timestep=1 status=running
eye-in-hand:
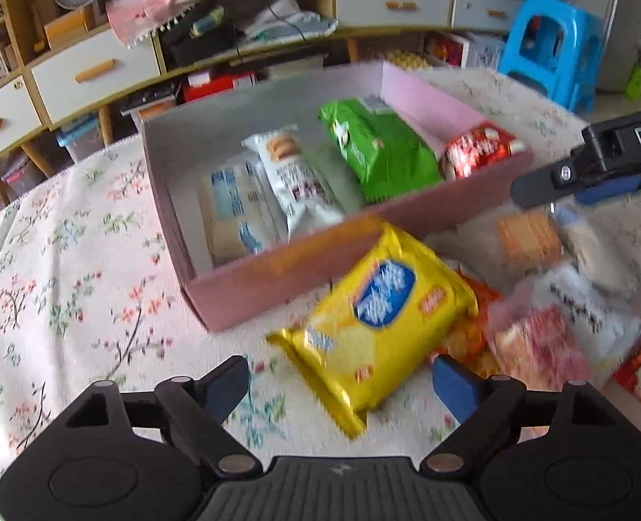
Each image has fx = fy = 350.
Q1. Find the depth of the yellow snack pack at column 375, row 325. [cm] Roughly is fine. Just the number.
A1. 15

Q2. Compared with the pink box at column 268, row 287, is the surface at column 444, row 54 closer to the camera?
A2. No.

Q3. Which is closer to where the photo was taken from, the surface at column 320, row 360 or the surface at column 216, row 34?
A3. surface at column 320, row 360

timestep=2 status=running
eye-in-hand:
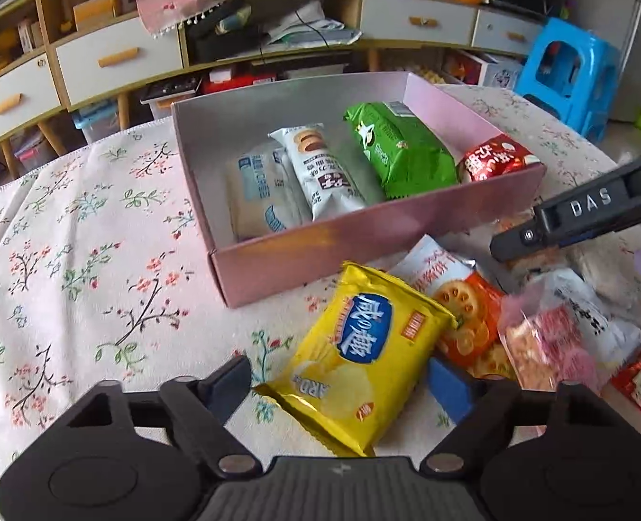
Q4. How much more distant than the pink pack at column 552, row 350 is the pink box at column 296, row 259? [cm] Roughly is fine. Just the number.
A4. 5

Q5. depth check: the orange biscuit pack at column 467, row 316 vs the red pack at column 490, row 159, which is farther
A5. red pack

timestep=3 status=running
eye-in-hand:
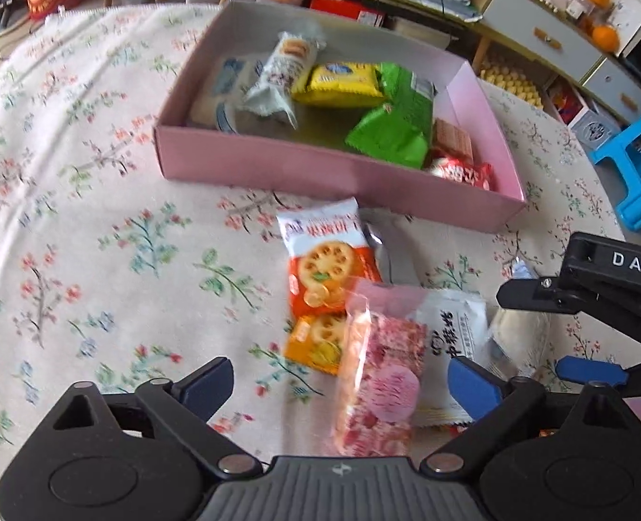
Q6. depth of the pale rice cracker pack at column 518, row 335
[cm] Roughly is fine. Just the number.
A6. 19

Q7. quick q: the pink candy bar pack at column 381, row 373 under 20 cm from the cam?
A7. Yes.

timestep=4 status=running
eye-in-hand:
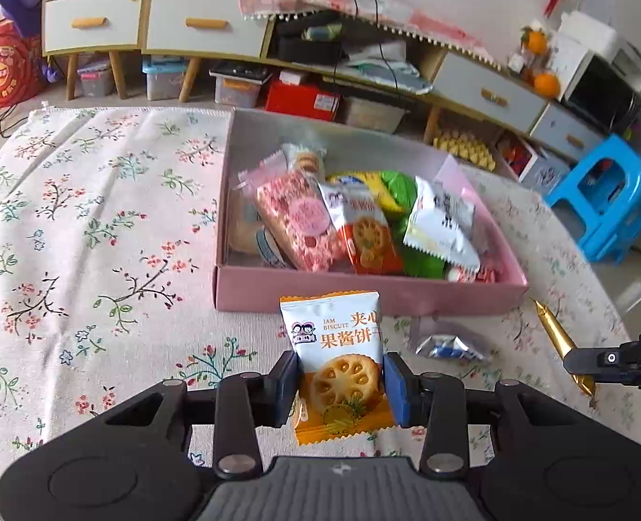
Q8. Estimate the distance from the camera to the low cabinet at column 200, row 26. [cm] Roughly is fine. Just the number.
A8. 81

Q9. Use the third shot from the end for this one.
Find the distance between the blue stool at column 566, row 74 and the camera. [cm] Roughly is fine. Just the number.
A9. 116

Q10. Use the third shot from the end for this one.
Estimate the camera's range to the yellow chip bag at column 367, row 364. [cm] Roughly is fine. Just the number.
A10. 14

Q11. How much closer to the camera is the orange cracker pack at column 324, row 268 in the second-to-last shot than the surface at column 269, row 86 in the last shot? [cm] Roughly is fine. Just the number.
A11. 87

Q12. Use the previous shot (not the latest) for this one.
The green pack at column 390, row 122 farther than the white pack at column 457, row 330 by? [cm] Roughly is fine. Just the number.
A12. 4

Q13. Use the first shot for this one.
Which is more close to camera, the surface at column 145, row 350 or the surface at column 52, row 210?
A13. surface at column 145, row 350

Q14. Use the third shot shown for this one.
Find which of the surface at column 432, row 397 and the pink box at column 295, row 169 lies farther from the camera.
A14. pink box at column 295, row 169

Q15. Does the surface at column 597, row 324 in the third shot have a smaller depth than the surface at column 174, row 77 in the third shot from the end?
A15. Yes.

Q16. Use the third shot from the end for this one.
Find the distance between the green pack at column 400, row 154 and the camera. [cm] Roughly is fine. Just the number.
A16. 23

